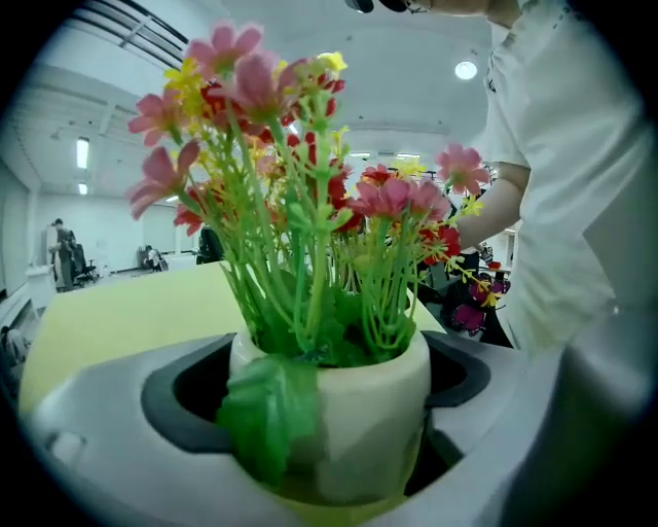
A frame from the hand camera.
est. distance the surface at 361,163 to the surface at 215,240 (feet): 13.3
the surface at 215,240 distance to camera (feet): 3.7
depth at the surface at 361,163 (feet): 12.4
